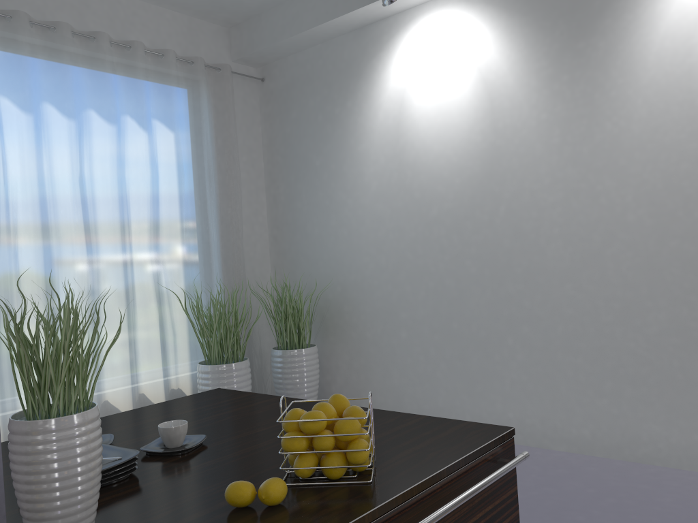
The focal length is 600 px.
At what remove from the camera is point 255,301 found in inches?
217

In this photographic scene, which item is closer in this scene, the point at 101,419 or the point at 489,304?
the point at 101,419

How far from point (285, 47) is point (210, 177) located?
1.29m

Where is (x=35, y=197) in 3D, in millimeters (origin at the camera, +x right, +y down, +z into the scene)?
(-2065, -419, 3976)

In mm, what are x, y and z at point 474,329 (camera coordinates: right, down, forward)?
(898, 484, 4315)

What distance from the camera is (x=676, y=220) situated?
345 centimetres

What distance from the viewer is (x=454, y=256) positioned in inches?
173

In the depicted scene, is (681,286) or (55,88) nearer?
(681,286)

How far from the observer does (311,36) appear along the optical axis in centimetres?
497

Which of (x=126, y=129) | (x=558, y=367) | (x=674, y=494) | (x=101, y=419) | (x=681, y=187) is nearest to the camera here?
(x=101, y=419)

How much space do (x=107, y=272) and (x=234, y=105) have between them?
1925 mm

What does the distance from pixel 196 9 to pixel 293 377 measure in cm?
313

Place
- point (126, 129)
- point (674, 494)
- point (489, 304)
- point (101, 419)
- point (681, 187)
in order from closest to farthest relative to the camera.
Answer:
1. point (101, 419)
2. point (674, 494)
3. point (681, 187)
4. point (489, 304)
5. point (126, 129)

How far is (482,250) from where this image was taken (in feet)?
14.0

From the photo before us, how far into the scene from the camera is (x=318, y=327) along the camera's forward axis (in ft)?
17.4

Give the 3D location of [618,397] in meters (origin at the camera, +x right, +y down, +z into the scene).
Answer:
(1.65, 0.83, 3.70)

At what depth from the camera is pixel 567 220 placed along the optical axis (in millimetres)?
3856

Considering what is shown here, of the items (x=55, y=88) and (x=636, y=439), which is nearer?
(x=636, y=439)

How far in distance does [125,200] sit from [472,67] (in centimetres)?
271

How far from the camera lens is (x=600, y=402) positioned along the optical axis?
3.77m

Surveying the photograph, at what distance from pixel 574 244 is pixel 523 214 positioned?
399 millimetres

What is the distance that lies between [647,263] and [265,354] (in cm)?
334

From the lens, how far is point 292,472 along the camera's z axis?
1.37 meters
